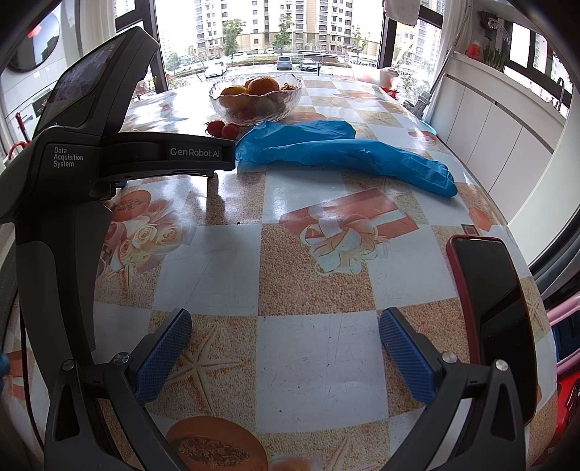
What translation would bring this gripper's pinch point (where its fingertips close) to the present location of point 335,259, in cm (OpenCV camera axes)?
(3.1, -2.9, 0.6)

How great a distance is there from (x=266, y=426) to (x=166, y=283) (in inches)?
3.96

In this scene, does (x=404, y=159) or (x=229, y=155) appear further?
(x=404, y=159)

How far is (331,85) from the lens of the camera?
1.262 feet

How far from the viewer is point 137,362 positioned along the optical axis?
6.2cm

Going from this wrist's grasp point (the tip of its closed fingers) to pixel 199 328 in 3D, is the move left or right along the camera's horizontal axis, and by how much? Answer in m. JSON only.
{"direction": "left", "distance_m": 0.047}

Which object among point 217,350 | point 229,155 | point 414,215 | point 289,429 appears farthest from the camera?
point 414,215

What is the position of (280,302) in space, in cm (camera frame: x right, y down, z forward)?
(-0.2, 3.0, 11.9)

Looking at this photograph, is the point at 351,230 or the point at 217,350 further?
the point at 351,230

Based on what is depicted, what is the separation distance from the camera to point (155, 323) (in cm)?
11.0

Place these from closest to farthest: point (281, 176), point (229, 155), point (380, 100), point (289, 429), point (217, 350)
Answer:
1. point (289, 429)
2. point (217, 350)
3. point (229, 155)
4. point (281, 176)
5. point (380, 100)

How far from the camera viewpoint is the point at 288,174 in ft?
0.604

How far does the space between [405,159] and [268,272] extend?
0.163 metres

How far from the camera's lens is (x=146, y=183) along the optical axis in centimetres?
18.8

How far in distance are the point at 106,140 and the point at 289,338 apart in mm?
131

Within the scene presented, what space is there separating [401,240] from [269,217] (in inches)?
3.77

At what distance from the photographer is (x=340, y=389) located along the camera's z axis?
0.091 meters

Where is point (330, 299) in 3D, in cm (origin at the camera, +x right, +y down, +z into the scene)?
(2.6, 2.8, 12.0)

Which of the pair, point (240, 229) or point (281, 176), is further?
point (281, 176)

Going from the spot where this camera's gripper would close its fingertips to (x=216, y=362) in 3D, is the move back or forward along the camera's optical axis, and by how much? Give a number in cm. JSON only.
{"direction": "back", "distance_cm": 3.0}

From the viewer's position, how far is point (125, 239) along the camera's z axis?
0.147m

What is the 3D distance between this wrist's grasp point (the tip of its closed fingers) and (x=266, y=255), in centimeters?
3.5

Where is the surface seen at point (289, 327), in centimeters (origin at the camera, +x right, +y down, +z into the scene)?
(0.3, 4.1, 11.1)

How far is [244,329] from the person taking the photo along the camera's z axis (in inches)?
4.34

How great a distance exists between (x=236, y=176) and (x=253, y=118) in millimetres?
107

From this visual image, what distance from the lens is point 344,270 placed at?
130mm
